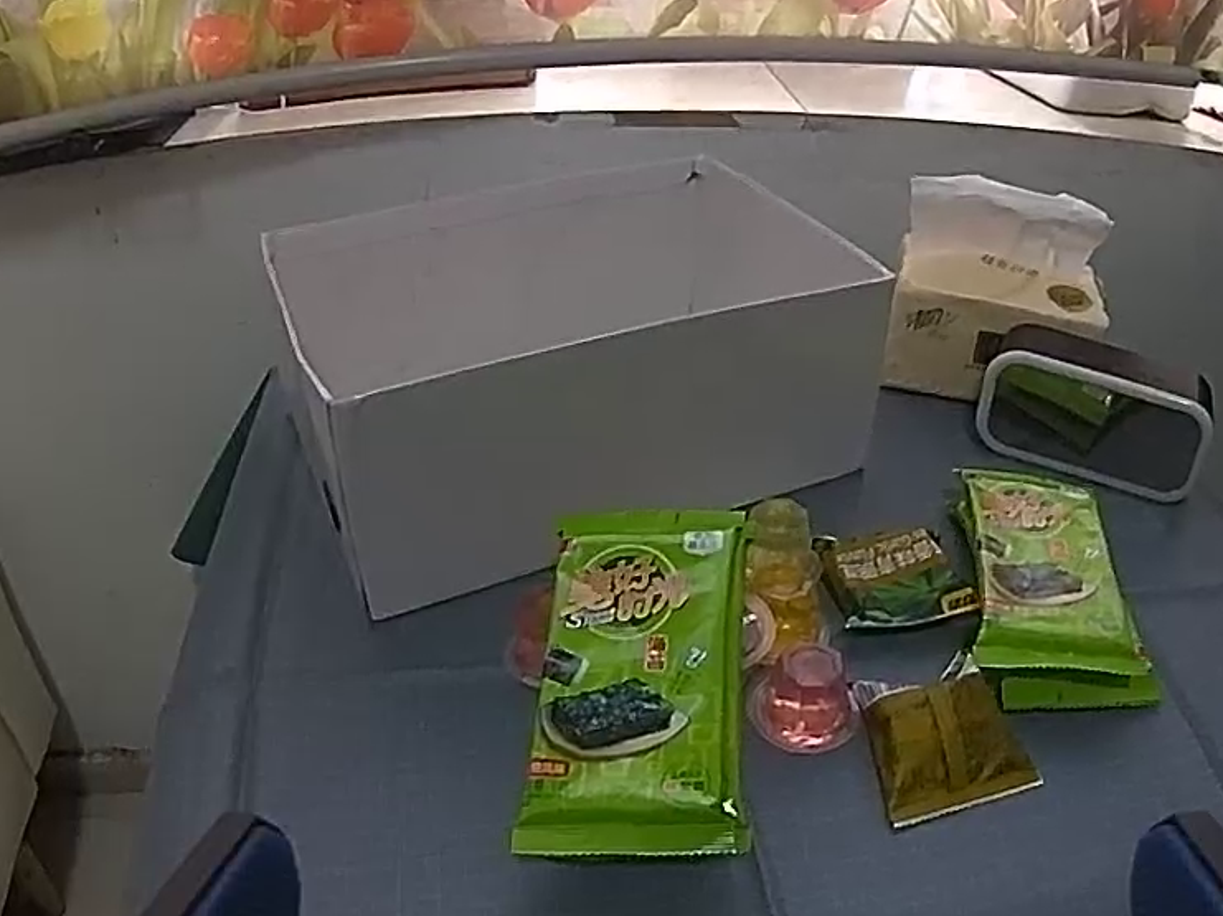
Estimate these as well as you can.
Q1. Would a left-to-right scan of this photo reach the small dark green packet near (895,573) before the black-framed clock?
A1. Yes.

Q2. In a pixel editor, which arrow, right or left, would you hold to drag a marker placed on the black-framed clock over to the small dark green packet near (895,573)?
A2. Left.

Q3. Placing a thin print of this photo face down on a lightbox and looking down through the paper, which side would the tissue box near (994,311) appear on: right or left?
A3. Left.

